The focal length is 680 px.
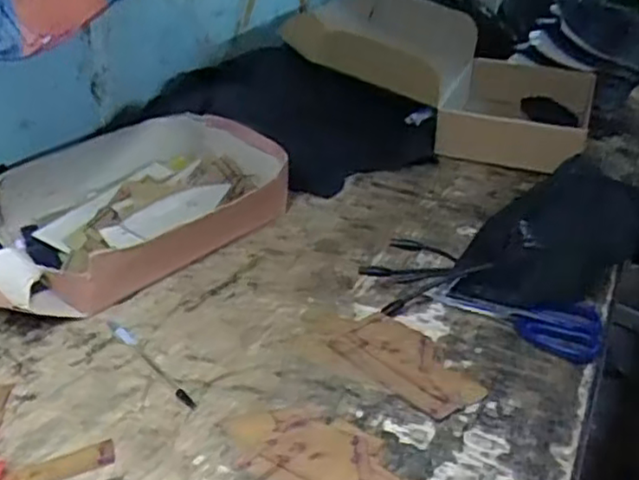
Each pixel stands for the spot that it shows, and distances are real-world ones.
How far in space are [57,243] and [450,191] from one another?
1.630ft

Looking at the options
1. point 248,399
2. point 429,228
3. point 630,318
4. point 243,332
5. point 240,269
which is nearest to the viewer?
point 248,399

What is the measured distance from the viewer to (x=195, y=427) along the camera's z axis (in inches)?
21.77

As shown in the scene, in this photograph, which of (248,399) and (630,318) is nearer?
(248,399)

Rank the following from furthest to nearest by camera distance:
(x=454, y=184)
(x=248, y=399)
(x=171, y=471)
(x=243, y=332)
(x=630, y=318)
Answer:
(x=630, y=318) → (x=454, y=184) → (x=243, y=332) → (x=248, y=399) → (x=171, y=471)

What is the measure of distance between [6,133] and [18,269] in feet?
0.574

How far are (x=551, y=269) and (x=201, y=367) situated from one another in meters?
0.359

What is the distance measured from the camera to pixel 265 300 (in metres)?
0.700

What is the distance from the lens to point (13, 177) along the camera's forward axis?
723 mm

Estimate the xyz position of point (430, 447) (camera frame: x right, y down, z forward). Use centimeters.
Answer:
(8.9, 16.6, 54.2)

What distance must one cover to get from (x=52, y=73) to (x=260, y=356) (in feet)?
1.341

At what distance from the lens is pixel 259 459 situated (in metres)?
0.524

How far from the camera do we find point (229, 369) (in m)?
0.613

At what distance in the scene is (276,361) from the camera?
0.621 meters

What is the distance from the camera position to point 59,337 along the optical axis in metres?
0.638

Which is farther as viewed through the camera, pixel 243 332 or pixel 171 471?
pixel 243 332

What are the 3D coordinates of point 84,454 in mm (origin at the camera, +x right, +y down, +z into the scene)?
(-180, 164, 525)

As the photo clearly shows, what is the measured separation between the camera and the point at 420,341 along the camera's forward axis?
643mm

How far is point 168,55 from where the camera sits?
0.931 metres

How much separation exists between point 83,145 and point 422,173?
1.466 ft

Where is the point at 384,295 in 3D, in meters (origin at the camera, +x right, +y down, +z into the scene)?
(0.069, 0.059, 0.712)

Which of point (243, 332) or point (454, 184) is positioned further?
point (454, 184)

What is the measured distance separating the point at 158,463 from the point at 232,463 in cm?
5.6
